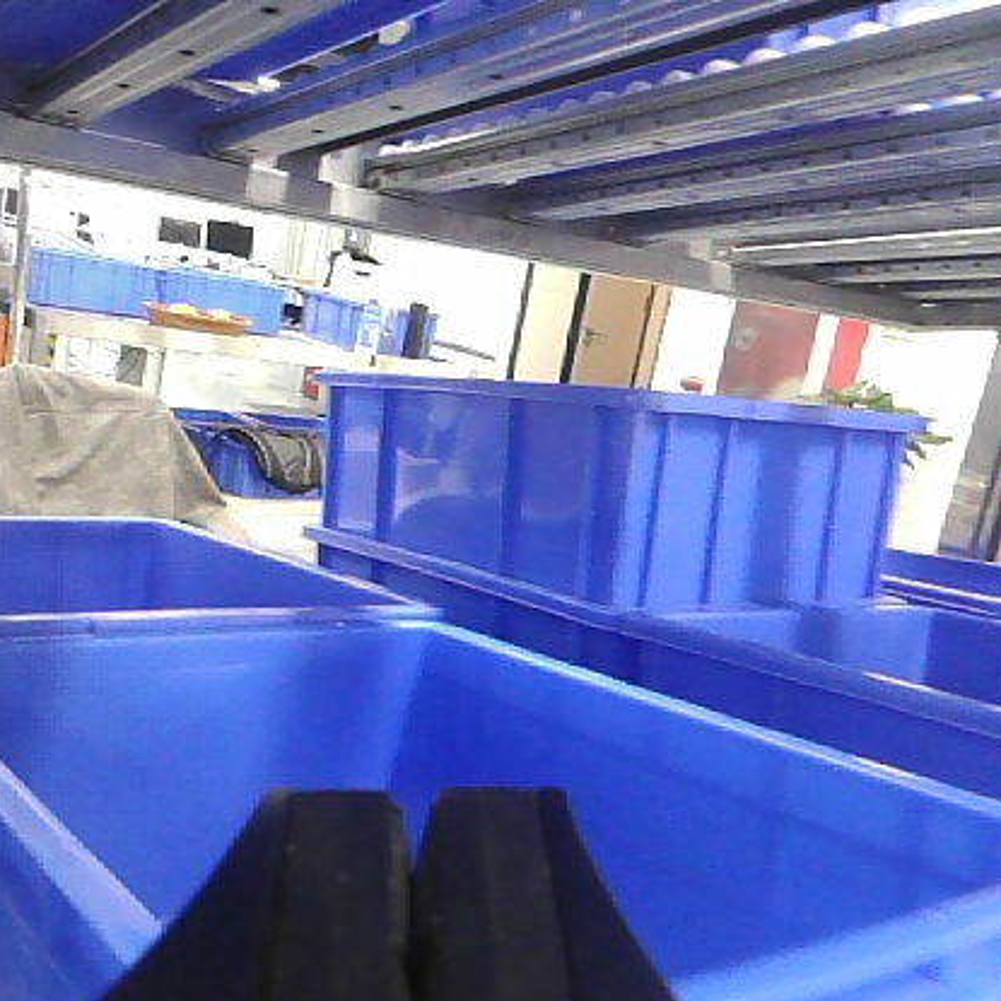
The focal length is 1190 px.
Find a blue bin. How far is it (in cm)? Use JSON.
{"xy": [606, 495], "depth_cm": 82.6}
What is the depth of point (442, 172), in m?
0.985
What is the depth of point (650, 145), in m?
0.836
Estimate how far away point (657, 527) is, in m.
0.830
